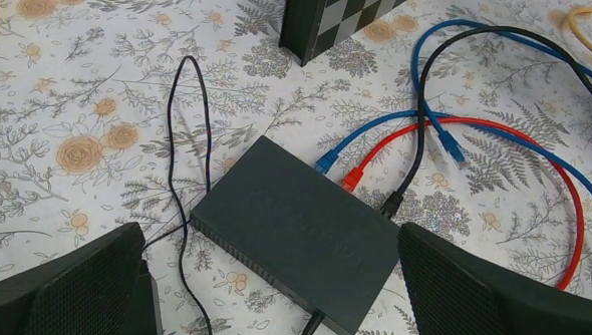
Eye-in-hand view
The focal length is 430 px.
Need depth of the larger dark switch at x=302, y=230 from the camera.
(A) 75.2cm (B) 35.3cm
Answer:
(B)
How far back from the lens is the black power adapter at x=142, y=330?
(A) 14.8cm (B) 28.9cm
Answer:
(B)
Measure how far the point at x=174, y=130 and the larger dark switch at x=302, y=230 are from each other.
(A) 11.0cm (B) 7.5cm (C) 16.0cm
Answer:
(C)
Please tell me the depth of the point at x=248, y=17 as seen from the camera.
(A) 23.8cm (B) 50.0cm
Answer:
(B)
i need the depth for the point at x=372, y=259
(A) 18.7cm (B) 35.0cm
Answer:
(B)
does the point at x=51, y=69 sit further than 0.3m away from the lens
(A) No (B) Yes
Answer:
(B)
